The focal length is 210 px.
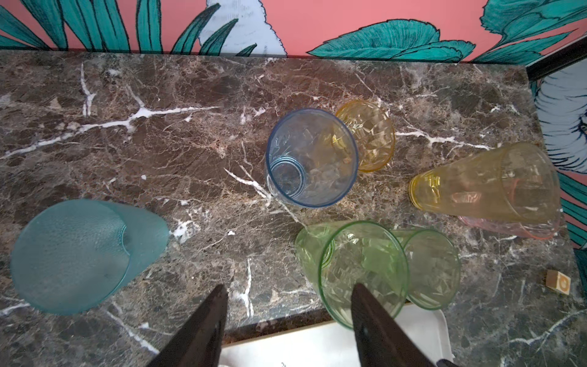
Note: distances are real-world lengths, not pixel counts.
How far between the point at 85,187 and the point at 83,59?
16.6 cm

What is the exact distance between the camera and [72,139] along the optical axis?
0.873ft

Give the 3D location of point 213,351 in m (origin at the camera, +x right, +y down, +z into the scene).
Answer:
(-0.029, 0.064, 0.081)

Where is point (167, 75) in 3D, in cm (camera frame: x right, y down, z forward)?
(-17.5, -13.9, 30.0)

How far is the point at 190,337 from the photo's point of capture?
0.07 metres

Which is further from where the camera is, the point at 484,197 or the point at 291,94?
the point at 291,94

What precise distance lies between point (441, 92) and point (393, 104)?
0.11 meters

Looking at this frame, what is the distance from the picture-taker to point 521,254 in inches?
14.69

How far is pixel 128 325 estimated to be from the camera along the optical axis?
0.25 meters

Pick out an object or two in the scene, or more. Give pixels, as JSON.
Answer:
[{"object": "blue glass", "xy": [312, 157]}, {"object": "frosted teal glass", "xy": [85, 253]}, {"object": "short amber glass", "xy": [365, 135]}]

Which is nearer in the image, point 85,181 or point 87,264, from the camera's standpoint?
point 87,264

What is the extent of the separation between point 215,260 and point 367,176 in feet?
0.85

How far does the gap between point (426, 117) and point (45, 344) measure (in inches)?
24.30

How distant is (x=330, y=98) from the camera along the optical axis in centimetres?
34.5

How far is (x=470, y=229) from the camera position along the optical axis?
1.184 feet

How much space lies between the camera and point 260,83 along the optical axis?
1.068 feet

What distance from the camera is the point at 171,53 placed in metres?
0.32

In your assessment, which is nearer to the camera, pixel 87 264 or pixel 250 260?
pixel 87 264
